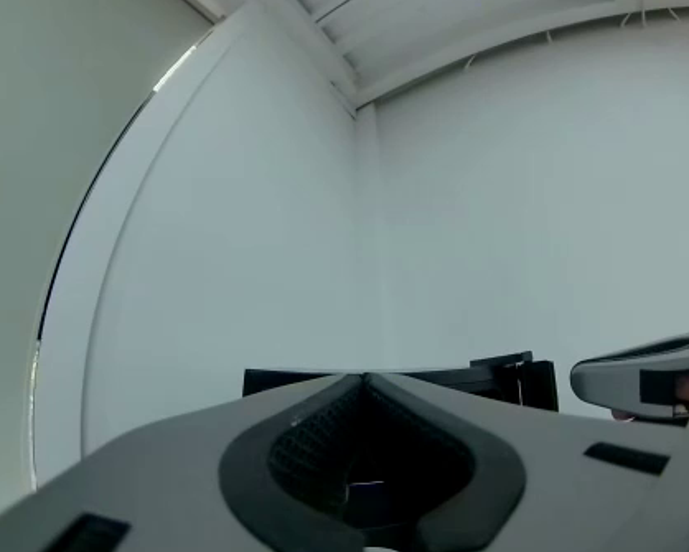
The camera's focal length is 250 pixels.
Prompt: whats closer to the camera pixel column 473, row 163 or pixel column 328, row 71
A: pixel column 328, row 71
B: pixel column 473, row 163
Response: B: pixel column 473, row 163

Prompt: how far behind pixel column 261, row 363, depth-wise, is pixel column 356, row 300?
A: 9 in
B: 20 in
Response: B: 20 in

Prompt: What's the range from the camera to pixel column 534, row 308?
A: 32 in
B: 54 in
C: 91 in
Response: A: 32 in

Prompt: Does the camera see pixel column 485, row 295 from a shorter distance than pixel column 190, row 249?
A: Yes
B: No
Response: B: No

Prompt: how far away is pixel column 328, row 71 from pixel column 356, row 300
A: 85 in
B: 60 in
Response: B: 60 in

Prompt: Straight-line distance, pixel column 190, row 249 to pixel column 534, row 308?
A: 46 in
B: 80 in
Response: A: 46 in

